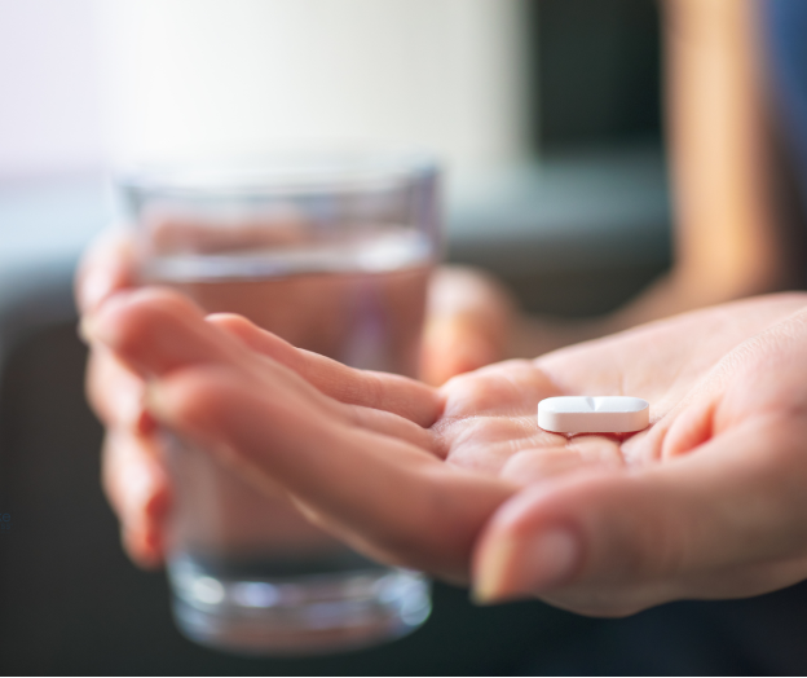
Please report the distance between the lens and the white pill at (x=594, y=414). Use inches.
8.6

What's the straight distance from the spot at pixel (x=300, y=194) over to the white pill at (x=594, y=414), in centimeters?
10.8

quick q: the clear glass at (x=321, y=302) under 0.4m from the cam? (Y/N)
Y

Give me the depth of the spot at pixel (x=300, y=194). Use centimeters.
30.1

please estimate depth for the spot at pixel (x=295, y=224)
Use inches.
12.2

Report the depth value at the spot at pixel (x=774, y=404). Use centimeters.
20.1

